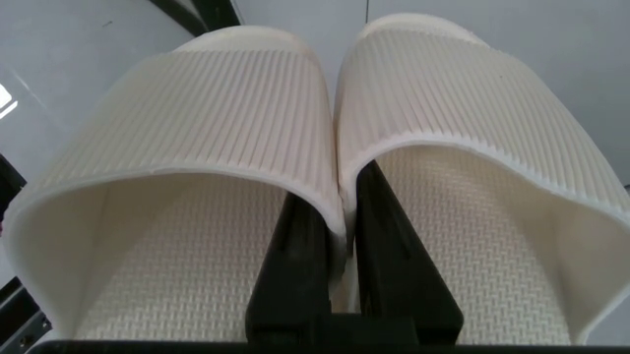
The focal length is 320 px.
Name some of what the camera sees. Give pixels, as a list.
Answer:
- white slippers [197, 128]

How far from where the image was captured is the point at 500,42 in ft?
1.259

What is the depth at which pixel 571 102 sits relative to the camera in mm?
362
